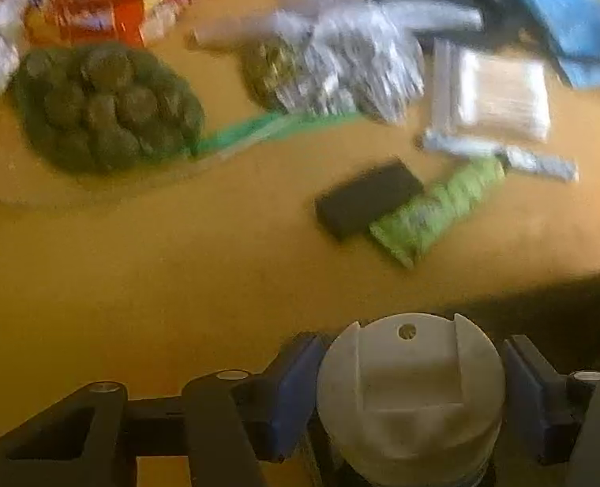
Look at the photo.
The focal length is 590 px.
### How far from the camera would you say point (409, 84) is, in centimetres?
42.7 cm

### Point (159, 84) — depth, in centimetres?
40.2 cm

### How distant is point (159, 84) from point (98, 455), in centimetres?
36.2 cm

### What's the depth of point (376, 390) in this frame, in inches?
5.3 in

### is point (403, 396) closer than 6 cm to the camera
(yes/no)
no

